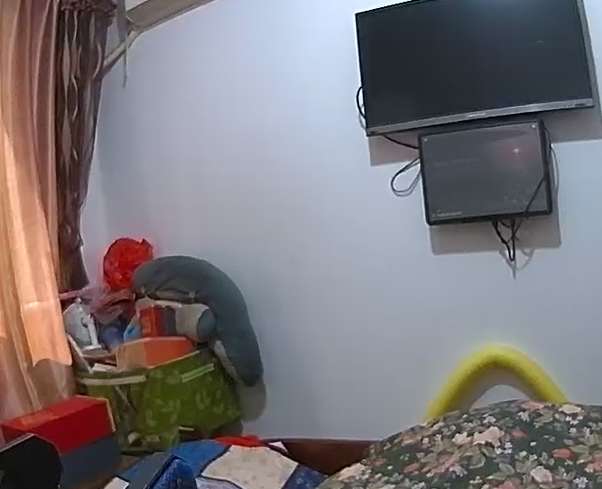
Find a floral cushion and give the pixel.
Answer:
(531, 457)

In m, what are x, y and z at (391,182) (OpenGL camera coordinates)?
(0.299, 0.210, -1.834)

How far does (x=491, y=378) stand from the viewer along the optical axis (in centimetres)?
167.4

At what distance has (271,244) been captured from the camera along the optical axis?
206.4 centimetres

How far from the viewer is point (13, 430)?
47.14 inches

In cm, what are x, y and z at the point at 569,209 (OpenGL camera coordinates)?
(80.9, 12.3, -155.3)

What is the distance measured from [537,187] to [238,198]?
1.107 m

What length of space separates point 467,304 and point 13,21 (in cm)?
220.9

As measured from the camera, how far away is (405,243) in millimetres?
1819

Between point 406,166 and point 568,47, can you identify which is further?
point 406,166

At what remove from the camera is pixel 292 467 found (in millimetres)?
1276

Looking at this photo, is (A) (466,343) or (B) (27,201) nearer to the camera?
(A) (466,343)

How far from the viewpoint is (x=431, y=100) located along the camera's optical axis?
1.676 meters

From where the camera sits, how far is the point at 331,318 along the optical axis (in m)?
1.964

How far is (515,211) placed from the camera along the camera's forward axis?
5.120 ft

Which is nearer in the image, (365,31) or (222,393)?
(365,31)

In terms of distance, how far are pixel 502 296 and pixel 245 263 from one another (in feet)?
3.162

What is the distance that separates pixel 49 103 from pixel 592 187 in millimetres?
2150
